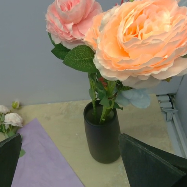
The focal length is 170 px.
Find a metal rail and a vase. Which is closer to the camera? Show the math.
Metal rail: at (178, 128), depth: about 53.1 cm
Vase: at (102, 136), depth: about 37.8 cm
Compare the depths: 37.8 < 53.1
Closer: vase
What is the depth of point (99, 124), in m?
0.361
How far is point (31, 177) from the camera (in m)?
0.527
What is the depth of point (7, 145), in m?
0.113
